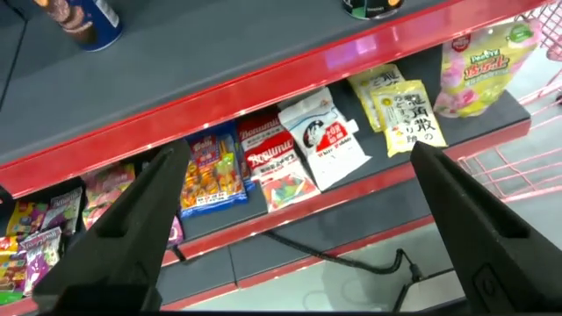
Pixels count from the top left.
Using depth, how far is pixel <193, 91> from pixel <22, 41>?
343 mm.
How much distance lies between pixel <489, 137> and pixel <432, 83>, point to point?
181 mm.
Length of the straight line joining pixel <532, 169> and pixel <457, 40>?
761 mm.
